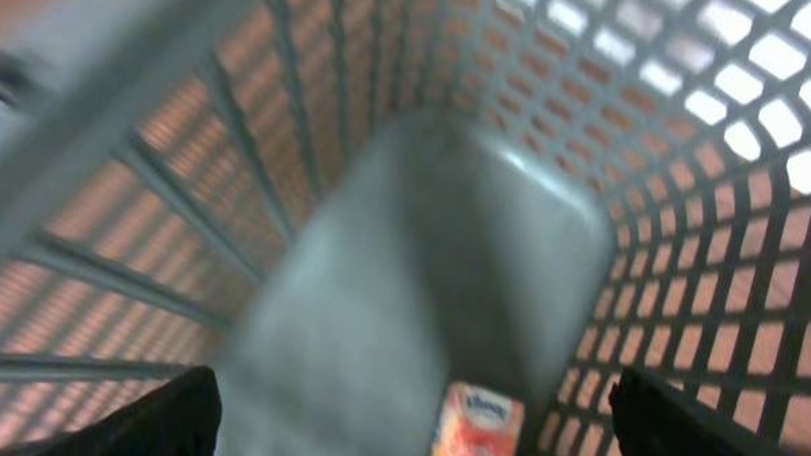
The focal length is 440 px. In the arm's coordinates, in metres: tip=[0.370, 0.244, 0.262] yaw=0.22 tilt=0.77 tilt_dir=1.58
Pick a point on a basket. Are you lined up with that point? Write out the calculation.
Basket: pixel (202, 107)
Where the gripper would land, going straight down: (344, 376)
Error right in the picture: about -0.065 m
Error up in the picture: about 0.093 m
Picture right, in the arm's axes = (cos(yaw), sin(yaw)) = (cos(0.22), sin(0.22)) = (0.976, 0.218)
Picture up, in the arm's axes = (-sin(yaw), cos(yaw)) = (-0.218, 0.976)
Move = error right * picture right + error up * picture up = -0.065 * (0.976, 0.218) + 0.093 * (-0.218, 0.976) = (-0.084, 0.077) m
New position = tip + move = (0.370, 0.244) + (-0.084, 0.077) = (0.286, 0.321) m
Distance to move = sqrt((-0.084)^2 + 0.077^2) = 0.114 m
Lined up (within 0.02 m)? 0.114 >= 0.02, so no
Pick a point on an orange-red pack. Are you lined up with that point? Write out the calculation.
Orange-red pack: pixel (473, 447)
Where the gripper would land, going straight down: (344, 376)
Error right in the picture: about 0.089 m
Error up in the picture: about -0.046 m
Picture right, in the arm's axes = (cos(yaw), sin(yaw)) = (cos(0.22), sin(0.22)) = (0.976, 0.218)
Picture up, in the arm's axes = (-sin(yaw), cos(yaw)) = (-0.218, 0.976)
Move = error right * picture right + error up * picture up = 0.089 * (0.976, 0.218) + (-0.046) * (-0.218, 0.976) = (0.097, -0.025) m
New position = tip + move = (0.370, 0.244) + (0.097, -0.025) = (0.467, 0.219) m
Distance to move = sqrt(0.097^2 + (-0.025)^2) = 0.100 m
Lined up (within 0.02 m)? 0.100 >= 0.02, so no
